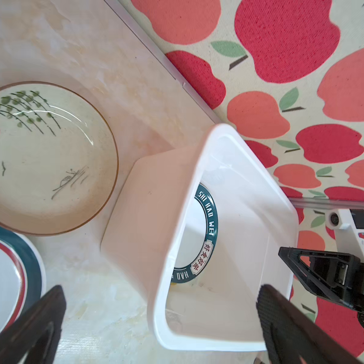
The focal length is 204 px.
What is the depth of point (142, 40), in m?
0.385
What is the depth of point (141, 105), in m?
0.378
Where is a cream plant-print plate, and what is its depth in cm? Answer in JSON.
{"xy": [36, 157], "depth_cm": 26.4}
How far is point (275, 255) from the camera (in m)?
0.407
